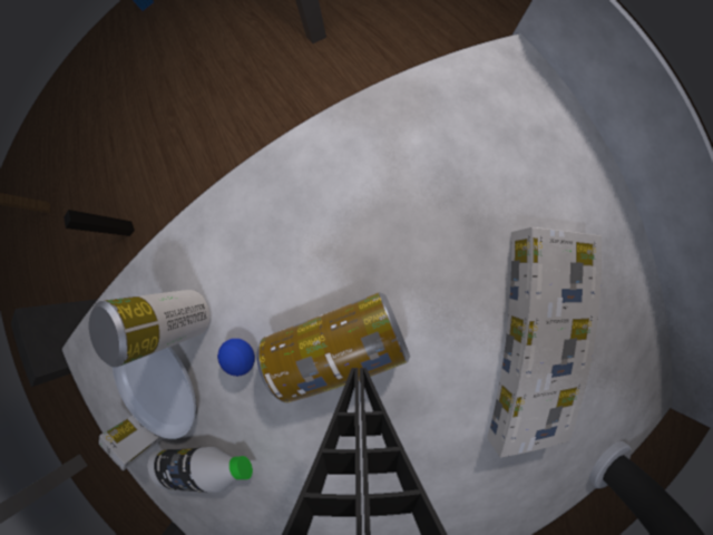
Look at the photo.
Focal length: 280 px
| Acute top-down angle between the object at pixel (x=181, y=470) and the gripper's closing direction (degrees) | 19 degrees |
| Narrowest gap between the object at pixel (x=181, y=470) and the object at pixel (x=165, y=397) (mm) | 17 mm |
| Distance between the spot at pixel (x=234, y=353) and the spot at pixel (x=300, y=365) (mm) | 80 mm |
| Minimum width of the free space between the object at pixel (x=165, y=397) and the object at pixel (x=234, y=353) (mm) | 58 mm |
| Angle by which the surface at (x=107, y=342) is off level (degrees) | 0 degrees |
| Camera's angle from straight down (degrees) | 3 degrees |
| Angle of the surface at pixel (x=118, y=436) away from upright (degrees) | 0 degrees |
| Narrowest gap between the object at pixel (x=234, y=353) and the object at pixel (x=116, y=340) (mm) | 30 mm |
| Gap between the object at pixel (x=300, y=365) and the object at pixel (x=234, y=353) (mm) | 21 mm |
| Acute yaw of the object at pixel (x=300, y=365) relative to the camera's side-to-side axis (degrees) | 22 degrees |
